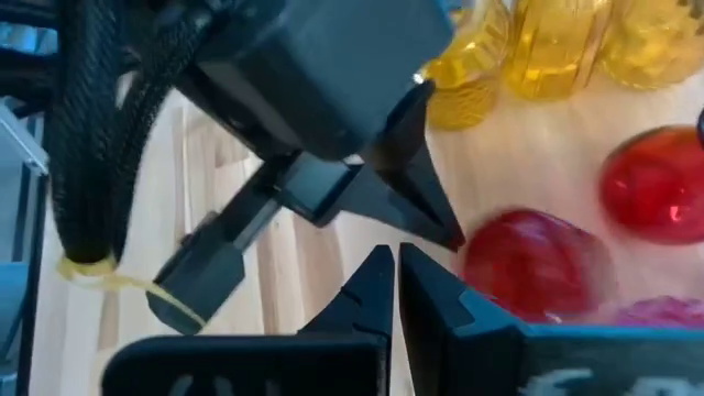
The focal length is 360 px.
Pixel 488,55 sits 202 mm from the camera.
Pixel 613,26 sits 205 mm from the camera.
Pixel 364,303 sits 68 mm from the camera.
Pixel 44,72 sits 500 mm from the camera.
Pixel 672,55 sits 207 mm from the camera.
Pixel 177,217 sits 401 mm from the camera.
